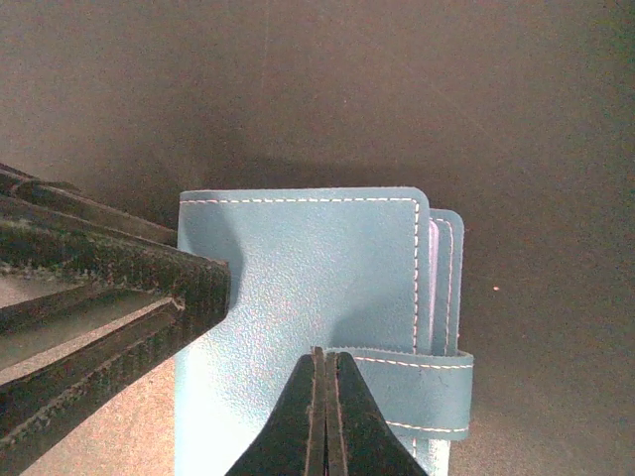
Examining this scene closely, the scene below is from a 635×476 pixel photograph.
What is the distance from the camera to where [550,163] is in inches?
4.40

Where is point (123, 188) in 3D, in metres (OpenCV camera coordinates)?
(-0.062, -0.016, 0.126)

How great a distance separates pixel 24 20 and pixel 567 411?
21.1cm

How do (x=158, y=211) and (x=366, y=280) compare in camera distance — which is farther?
(x=158, y=211)

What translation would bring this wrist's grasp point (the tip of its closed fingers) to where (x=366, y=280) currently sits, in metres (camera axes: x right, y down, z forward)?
(0.011, -0.023, 0.003)

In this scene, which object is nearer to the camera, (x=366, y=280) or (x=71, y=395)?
(x=71, y=395)

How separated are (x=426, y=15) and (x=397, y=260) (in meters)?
0.075

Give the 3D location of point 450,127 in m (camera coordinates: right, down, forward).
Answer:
(0.041, -0.033, 0.114)

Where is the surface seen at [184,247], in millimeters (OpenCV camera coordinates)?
(-36, 2, 108)

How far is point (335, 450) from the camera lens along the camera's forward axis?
0.200 feet

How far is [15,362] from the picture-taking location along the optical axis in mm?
97

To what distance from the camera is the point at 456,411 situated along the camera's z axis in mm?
96

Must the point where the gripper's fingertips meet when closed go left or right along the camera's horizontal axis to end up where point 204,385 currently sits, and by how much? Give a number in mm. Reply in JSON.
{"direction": "left", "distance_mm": 33}

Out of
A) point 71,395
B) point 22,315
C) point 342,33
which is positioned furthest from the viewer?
point 342,33

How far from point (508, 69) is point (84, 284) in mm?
122

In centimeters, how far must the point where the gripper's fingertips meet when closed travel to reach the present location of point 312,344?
0.9

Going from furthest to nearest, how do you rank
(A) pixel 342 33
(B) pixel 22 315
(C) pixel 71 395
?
(A) pixel 342 33
(B) pixel 22 315
(C) pixel 71 395

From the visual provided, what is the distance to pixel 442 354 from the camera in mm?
102

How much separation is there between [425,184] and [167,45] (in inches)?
3.65

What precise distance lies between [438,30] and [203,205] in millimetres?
86

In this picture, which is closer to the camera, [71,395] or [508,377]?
[71,395]

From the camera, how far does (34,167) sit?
0.129 meters

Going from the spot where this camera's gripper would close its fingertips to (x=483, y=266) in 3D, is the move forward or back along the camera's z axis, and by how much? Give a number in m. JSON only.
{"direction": "forward", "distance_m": 0.019}

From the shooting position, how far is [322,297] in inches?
3.97

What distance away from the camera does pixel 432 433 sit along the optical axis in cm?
9.7

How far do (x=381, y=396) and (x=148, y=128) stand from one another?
4.20 inches

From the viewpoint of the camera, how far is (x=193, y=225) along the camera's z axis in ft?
0.350
